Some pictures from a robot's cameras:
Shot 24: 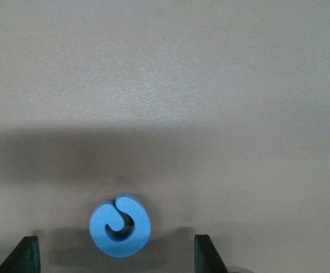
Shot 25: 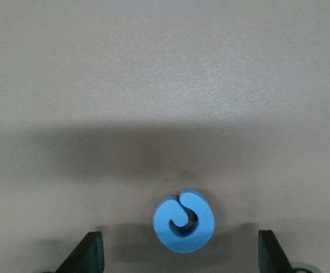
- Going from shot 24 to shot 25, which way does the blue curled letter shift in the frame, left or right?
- Right
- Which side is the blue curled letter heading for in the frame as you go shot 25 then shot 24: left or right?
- Left
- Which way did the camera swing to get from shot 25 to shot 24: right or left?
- Right
